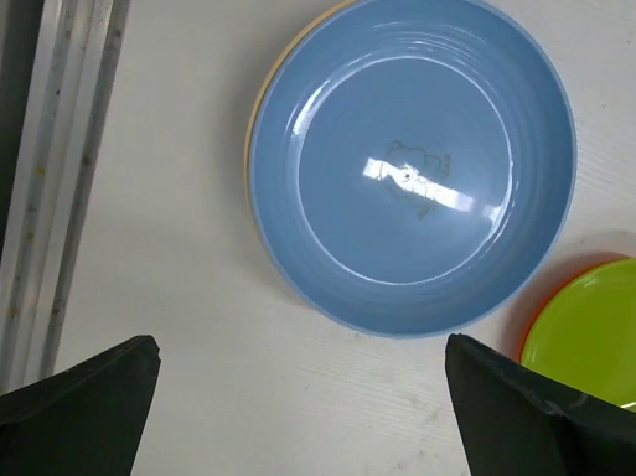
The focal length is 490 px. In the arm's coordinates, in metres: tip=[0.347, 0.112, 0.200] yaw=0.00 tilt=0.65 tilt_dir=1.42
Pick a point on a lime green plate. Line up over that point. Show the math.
Lime green plate: at (624, 335)
Spot straight below the gripper: (281, 262)
Error right in the image ≈ 0.263 m
Error up in the image ≈ -0.072 m
Image right, in the arm's axes = (cos(yaw), sin(yaw)) = (cos(0.00), sin(0.00)) = (1.000, 0.000)
Image up, in the arm's axes = (-sin(yaw), cos(yaw)) = (0.000, 1.000)
Move = error right · image right + error up · image up = 0.263 · (1.000, 0.000) + (-0.072) · (0.000, 1.000) = (0.263, -0.072) m
New position = tip + move = (0.347, 0.112) + (0.263, -0.072) = (0.610, 0.040) m
Length of the move = √(0.263² + (-0.072)²) = 0.273 m
Lined up before moving (within 0.02 m)? 0.273 ≥ 0.02, so no
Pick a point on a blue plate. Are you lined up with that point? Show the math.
Blue plate: at (410, 154)
Spot straight below the gripper: (281, 262)
Error right in the image ≈ 0.084 m
Error up in the image ≈ 0.061 m
Image right, in the arm's axes = (cos(yaw), sin(yaw)) = (cos(0.00), sin(0.00)) = (1.000, 0.000)
Image up, in the arm's axes = (-sin(yaw), cos(yaw)) = (0.000, 1.000)
Move = error right · image right + error up · image up = 0.084 · (1.000, 0.000) + 0.061 · (0.000, 1.000) = (0.084, 0.061) m
New position = tip + move = (0.347, 0.112) + (0.084, 0.061) = (0.431, 0.173) m
Length of the move = √(0.084² + 0.061²) = 0.104 m
Lined up (within 0.02 m)? 0.104 ≥ 0.02, so no
